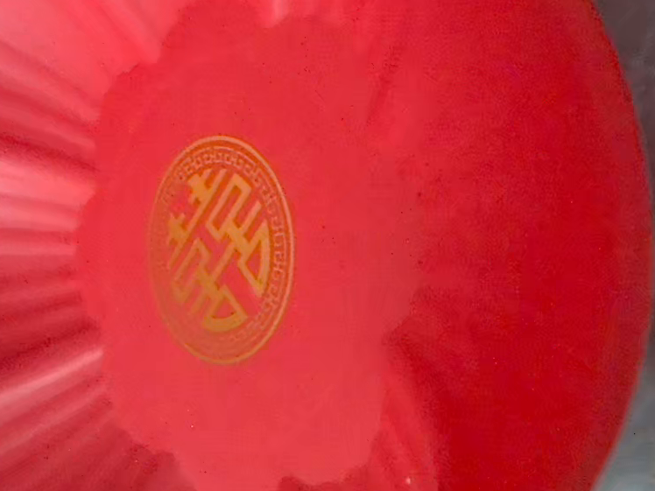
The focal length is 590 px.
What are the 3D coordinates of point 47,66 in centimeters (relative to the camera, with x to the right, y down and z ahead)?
(-8.3, -5.2, 19.9)

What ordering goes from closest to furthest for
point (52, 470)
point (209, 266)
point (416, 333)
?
1. point (416, 333)
2. point (209, 266)
3. point (52, 470)

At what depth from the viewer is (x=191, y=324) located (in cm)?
18.3

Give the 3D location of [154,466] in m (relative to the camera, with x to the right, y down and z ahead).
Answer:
(-0.048, 0.060, 0.192)

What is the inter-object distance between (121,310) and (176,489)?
0.181 feet

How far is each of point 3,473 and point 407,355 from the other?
0.14 meters

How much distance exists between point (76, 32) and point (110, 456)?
121 mm

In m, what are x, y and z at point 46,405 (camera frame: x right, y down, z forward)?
(-0.085, 0.047, 0.211)

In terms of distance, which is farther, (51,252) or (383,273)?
(51,252)

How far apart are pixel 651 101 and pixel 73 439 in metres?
0.19

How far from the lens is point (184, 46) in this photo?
0.18 meters

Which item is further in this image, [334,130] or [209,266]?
[209,266]

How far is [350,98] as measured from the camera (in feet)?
0.46

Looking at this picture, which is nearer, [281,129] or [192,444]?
[281,129]

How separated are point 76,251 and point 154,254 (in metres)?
0.04

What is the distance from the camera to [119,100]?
19.8cm

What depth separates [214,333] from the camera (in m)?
0.18

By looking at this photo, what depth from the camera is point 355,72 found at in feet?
0.45

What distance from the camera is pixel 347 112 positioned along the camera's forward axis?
0.14 meters

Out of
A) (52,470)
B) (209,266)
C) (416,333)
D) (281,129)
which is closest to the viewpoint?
(416,333)

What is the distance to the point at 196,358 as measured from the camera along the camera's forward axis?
181 millimetres

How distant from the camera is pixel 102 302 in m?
0.21

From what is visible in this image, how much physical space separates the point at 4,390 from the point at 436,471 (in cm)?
15.4
